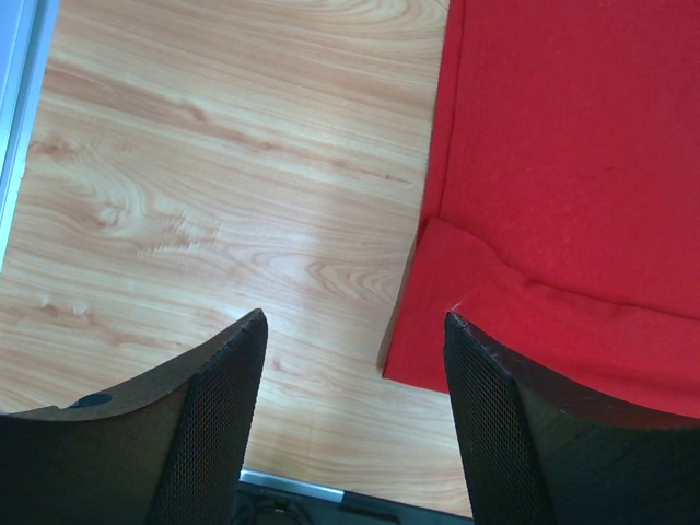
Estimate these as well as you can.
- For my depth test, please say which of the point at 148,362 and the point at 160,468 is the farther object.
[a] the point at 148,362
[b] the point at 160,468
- a
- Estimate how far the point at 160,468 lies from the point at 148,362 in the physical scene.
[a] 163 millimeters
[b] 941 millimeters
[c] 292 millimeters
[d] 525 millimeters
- c
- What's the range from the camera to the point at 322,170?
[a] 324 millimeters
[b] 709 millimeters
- a
